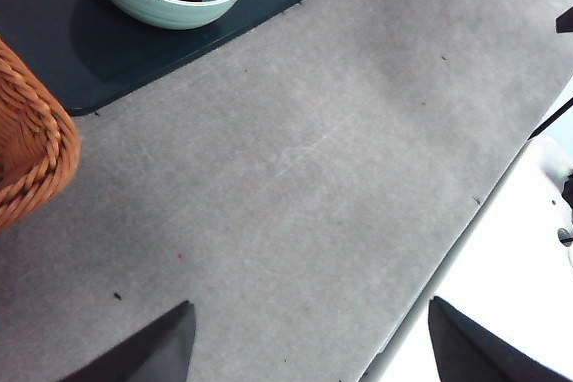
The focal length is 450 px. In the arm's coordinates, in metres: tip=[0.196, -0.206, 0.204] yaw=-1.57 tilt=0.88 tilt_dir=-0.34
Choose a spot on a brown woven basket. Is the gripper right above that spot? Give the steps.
Brown woven basket: at (31, 134)
Where the gripper would land: (203, 376)
Offset right in the picture ≈ -0.108 m
Offset up in the picture ≈ 0.107 m
Picture right, in the arm's axes = (cos(yaw), sin(yaw)) = (cos(-1.57), sin(-1.57)) = (0.001, -1.000)
Picture up, in the arm's axes = (-sin(yaw), cos(yaw)) = (1.000, 0.001)
Move = offset right · picture right + offset up · picture up = -0.108 · (0.001, -1.000) + 0.107 · (1.000, 0.001) = (0.107, 0.108) m
Target = tip + move = (0.196, -0.206) + (0.107, 0.108) = (0.303, -0.098) m
Length of the move = √(0.107² + 0.108²) = 0.152 m
Lined up (within 0.02 m)? 0.152 ≥ 0.02, so no
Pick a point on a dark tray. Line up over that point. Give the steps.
Dark tray: at (89, 52)
Where the gripper would land: (203, 376)
Offset right in the picture ≈ -0.101 m
Offset up in the picture ≈ 0.202 m
Picture right, in the arm's axes = (cos(yaw), sin(yaw)) = (cos(-1.57), sin(-1.57)) = (0.001, -1.000)
Picture up, in the arm's axes = (-sin(yaw), cos(yaw)) = (1.000, 0.001)
Move = offset right · picture right + offset up · picture up = -0.101 · (0.001, -1.000) + 0.202 · (1.000, 0.001) = (0.202, 0.101) m
Target = tip + move = (0.196, -0.206) + (0.202, 0.101) = (0.398, -0.105) m
Length of the move = √(0.202² + 0.101²) = 0.226 m
Lined up to begin with (within 0.02 m)? 0.226 ≥ 0.02, so no
